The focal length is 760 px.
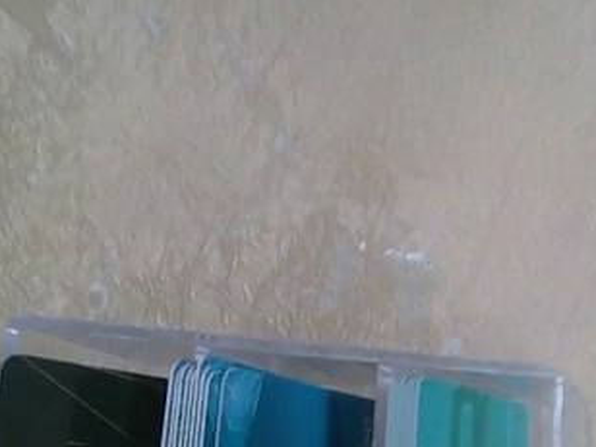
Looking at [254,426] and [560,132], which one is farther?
[560,132]

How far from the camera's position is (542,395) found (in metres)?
0.18

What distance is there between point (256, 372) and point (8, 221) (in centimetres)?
10.9

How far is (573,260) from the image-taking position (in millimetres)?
192

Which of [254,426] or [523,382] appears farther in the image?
[523,382]

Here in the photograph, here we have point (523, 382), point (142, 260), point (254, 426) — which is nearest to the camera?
point (254, 426)

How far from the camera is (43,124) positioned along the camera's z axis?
21.6cm

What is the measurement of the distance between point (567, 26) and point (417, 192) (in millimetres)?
65

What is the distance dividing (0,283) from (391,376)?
118mm

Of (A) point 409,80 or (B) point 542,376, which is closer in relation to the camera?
(B) point 542,376

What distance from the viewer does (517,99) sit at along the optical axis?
207 mm

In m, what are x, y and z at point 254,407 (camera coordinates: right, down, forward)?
(-0.007, 0.032, 0.128)

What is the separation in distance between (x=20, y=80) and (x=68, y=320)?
0.07 meters

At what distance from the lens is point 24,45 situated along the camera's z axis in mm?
225

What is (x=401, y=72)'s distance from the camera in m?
0.21

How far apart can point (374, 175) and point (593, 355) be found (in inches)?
2.87

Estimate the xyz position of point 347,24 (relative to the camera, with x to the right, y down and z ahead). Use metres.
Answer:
(0.014, -0.056, 0.219)

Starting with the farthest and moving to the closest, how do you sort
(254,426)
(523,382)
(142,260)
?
(142,260), (523,382), (254,426)

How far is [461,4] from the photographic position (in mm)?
218

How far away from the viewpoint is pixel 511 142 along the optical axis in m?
0.20

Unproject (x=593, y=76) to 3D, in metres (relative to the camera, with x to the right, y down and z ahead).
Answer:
(0.081, -0.040, 0.207)

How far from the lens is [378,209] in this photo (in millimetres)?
200

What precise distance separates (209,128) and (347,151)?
3.8cm
